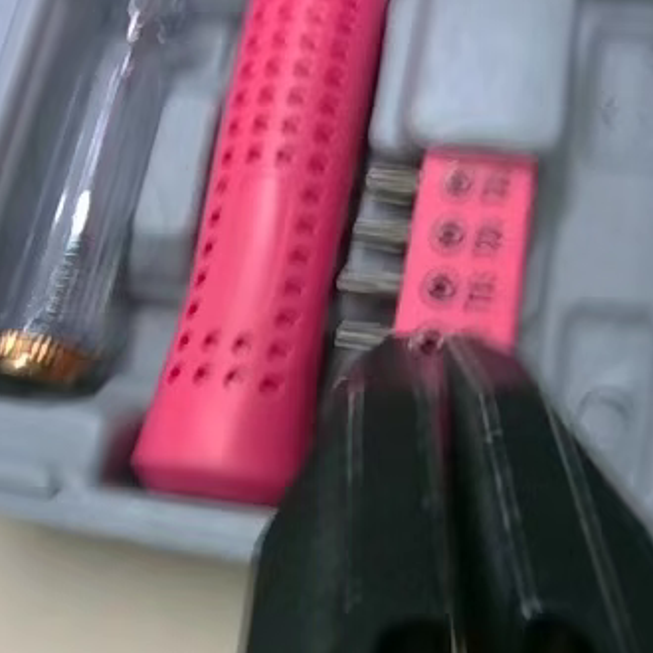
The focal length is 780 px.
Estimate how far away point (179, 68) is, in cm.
13.1
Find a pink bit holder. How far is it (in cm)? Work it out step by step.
Position in the image: (462, 242)
Edge pixels: (407, 238), (525, 254)
Span in the image = √((525 - 407)² + (254 - 238)²) = 119 px
Actual span ≈ 1.6 cm
Depth = focal length × actual span / span in the image = 780 × 1.6 / 119 = 10.5 cm
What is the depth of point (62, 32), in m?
0.119
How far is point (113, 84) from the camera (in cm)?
12.4
